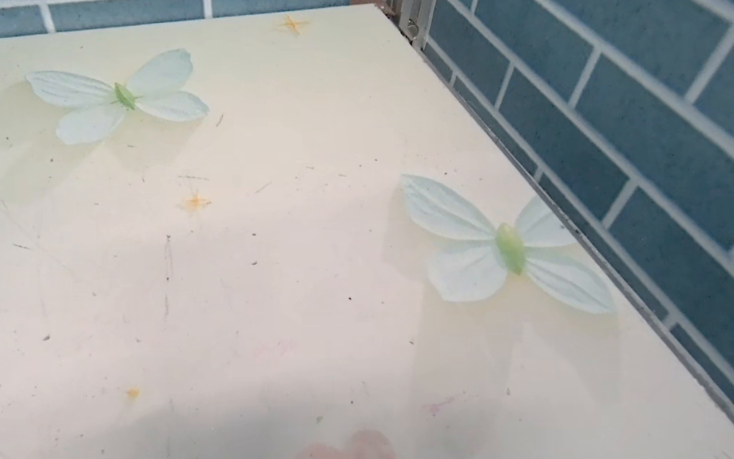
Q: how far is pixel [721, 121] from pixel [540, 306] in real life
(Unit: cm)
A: In the real scene, pixel [540, 306] and pixel [721, 121] are separated by 12.5 cm, point to point.
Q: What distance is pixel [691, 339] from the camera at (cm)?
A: From the lens, pixel [691, 339] is about 29.1 cm away.
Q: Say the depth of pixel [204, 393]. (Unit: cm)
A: In camera coordinates, pixel [204, 393] has a depth of 17.1 cm.
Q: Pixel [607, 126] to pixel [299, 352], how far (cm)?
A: As the crow flies, pixel [607, 126] to pixel [299, 352] is 23.6 cm.
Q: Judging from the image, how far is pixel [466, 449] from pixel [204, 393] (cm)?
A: Pixel [466, 449] and pixel [204, 393] sit about 9.8 cm from each other.
